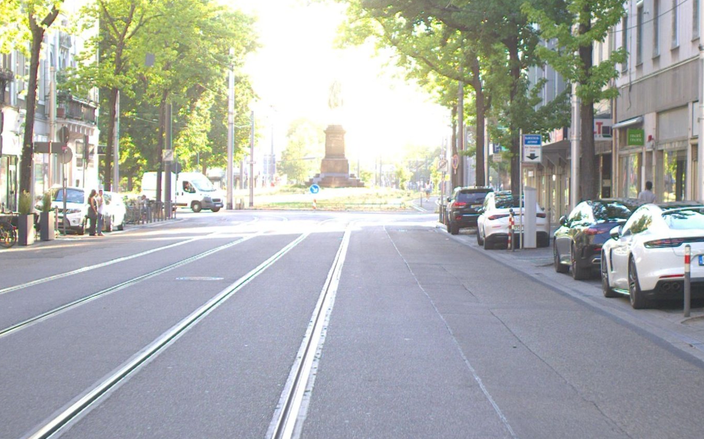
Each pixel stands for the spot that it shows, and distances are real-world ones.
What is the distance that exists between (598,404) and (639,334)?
6.50 metres

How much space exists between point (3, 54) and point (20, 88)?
1.45 metres

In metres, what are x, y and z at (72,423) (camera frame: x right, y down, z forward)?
(-1.79, 1.30, 11.41)

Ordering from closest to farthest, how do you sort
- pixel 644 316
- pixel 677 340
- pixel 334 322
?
pixel 677 340, pixel 334 322, pixel 644 316

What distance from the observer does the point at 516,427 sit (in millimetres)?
11160

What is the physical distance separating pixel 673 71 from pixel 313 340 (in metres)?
37.6

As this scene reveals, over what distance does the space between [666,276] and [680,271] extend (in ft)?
0.79

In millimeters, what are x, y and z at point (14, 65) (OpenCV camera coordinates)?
(-12144, -5520, 64307)

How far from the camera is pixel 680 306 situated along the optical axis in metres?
23.6

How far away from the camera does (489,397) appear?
12881 millimetres

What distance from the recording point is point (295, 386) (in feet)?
44.4

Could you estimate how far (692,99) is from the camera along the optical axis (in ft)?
164

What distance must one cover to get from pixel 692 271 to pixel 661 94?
33.7 m

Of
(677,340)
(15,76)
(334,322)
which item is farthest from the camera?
(15,76)

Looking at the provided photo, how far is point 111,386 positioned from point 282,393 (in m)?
1.29

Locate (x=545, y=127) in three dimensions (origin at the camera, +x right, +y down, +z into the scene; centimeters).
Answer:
(595, -280, 5442)

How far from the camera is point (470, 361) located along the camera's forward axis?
50.7 feet

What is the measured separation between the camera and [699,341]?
18462mm

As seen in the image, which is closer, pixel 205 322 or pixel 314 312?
pixel 205 322

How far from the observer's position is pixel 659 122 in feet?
183

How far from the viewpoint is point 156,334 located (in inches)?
709

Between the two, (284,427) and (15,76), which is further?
(15,76)

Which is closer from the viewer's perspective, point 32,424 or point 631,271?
point 32,424
